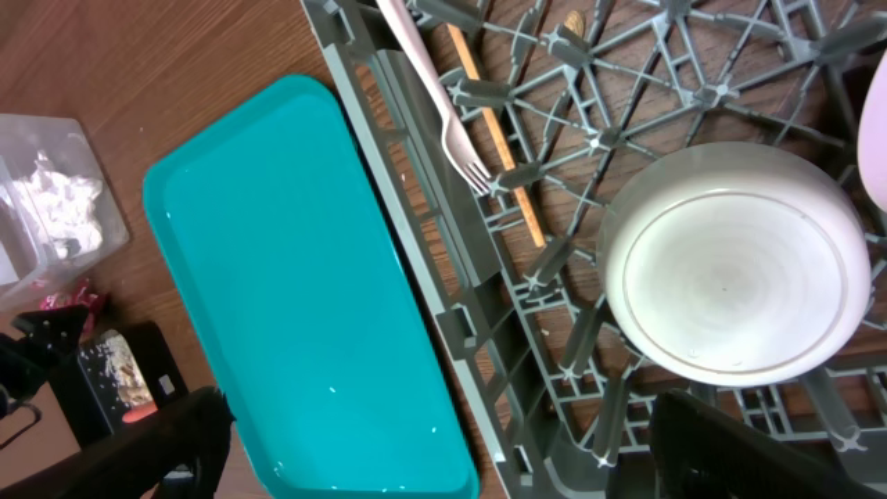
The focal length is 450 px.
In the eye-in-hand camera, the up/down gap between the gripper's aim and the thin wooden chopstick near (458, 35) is 7.6 centimeters up.
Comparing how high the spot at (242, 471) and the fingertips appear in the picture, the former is lower.
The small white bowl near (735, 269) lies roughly 15.7 centimeters from the fingertips.
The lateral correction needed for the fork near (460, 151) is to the right.
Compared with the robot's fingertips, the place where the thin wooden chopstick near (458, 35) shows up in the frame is higher.
